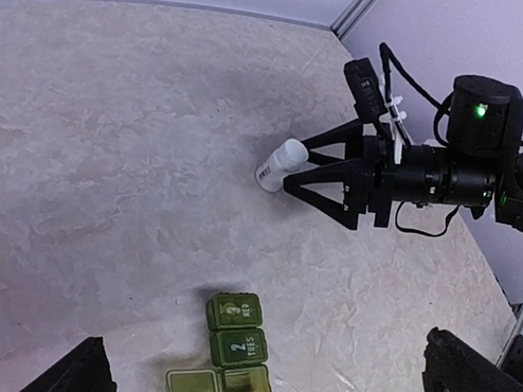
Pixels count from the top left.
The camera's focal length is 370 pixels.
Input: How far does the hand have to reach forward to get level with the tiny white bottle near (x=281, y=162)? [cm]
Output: 27.7 centimeters from the fingertips.
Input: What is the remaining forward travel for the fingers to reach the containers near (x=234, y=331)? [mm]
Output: Still 129 millimeters.
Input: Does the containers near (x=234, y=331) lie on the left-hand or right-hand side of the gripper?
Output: From what I can see, left.
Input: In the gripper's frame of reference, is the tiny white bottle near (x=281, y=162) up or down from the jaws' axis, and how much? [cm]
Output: Move the gripper 6.6 centimeters down.
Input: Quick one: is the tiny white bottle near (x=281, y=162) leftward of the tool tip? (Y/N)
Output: N
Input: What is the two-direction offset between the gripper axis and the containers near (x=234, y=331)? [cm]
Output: Move the gripper 2.2 centimeters left and 14.1 centimeters down.
